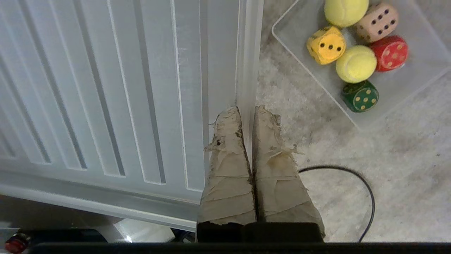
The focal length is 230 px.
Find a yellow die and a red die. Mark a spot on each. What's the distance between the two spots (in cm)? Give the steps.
Yellow die: pixel (326, 43), depth ≈ 38.3 cm
Red die: pixel (390, 48), depth ≈ 38.0 cm
Gap in the image plane ≈ 10.8 cm
Depth gap = 38.3 - 38.0 = 0.3 cm
Total distance = sqrt(gap in the image plane^2 + depth gap^2) = sqrt(10.8^2 + 0.3^2) = 10.8 cm
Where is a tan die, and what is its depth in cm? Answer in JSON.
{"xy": [378, 23], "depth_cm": 37.3}
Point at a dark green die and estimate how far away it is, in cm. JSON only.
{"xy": [359, 94], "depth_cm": 41.6}
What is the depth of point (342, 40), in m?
0.39
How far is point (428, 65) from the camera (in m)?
0.44
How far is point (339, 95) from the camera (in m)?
0.47
